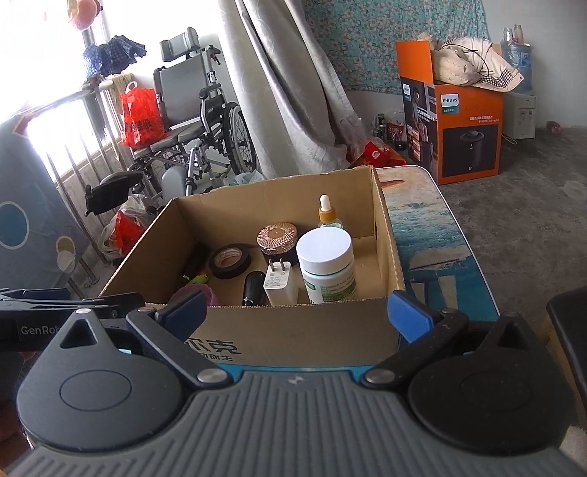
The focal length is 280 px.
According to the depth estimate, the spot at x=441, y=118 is 1.14 meters from the camera.
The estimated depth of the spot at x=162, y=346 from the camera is 0.07 meters.
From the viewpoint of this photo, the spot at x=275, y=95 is 1.22 meters away.
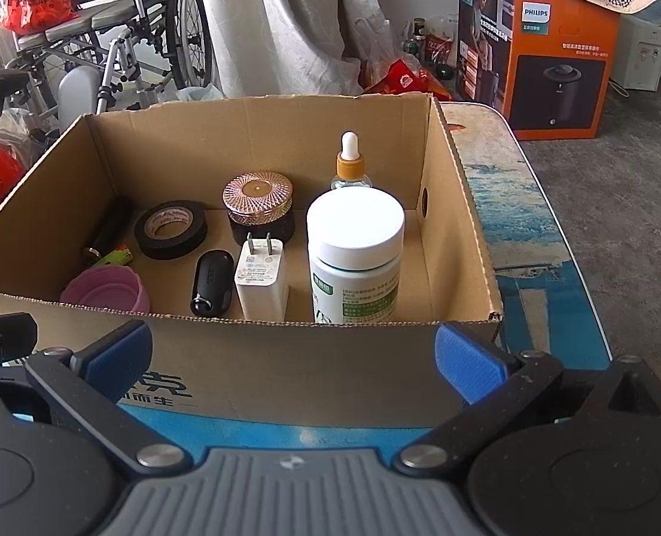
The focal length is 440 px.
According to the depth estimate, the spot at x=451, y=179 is 0.27 meters from the camera.
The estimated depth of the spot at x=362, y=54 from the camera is 1.48 meters.
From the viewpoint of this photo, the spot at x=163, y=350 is 0.21 meters away.
